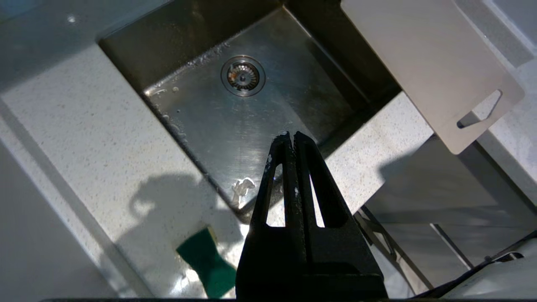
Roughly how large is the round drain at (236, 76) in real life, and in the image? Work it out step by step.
True size ≈ 11.3 cm
Opposite edges: (221, 76), (264, 76)
Size in pixels = 264 - 221 = 43 px
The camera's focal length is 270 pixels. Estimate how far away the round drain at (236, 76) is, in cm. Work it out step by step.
Depth = focal length × true size / size in pixels = 270 × 11.3 / 43 = 71.0 cm
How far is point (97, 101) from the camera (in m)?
0.416
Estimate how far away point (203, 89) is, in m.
0.684
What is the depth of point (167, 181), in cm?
39.3
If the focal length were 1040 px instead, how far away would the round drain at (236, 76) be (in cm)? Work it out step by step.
Depth = focal length × true size / size in pixels = 1040 × 11.3 / 43 = 273.3 cm
